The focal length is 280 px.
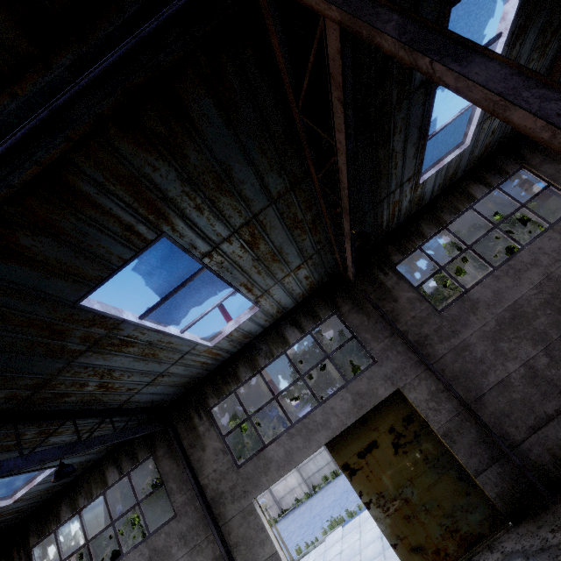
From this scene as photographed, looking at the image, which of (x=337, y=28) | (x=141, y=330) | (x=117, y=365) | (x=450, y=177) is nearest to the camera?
(x=337, y=28)

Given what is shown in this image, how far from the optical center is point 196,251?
18.0 feet

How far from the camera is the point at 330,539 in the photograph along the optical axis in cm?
1304

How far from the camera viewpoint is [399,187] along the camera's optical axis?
26.3ft

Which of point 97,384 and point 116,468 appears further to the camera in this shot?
point 116,468

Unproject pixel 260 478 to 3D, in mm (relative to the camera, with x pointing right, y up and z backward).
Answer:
(-605, -6061, -8602)

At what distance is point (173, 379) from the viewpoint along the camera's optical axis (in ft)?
29.1

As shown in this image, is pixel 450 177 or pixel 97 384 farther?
pixel 450 177

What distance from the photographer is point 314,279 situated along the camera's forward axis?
9289mm

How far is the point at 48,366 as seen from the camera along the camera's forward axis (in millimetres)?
5520

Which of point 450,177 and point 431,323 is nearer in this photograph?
point 431,323

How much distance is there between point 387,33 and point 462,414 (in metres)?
9.07

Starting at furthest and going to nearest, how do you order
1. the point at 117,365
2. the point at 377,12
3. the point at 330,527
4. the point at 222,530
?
the point at 330,527
the point at 222,530
the point at 117,365
the point at 377,12

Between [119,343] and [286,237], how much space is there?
445cm

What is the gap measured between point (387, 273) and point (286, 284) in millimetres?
3616

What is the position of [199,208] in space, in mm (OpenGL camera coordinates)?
(-1388, 1238, -4801)

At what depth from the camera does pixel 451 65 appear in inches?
71.4

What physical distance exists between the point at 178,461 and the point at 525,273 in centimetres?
1250

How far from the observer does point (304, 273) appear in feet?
28.2

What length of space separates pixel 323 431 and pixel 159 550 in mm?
6326

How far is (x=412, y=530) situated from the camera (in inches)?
296

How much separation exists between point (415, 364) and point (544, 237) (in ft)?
18.4

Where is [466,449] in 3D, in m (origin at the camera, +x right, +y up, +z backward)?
(5.02, -4.55, -7.56)
